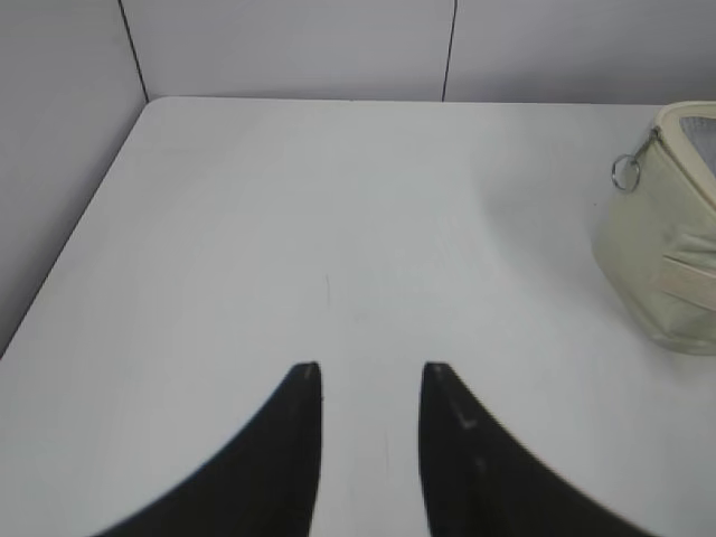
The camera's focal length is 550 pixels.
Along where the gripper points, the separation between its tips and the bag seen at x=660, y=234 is 27 cm.
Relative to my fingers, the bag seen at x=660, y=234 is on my right.
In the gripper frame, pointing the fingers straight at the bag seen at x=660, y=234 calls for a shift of 21 cm to the right and 5 cm down.
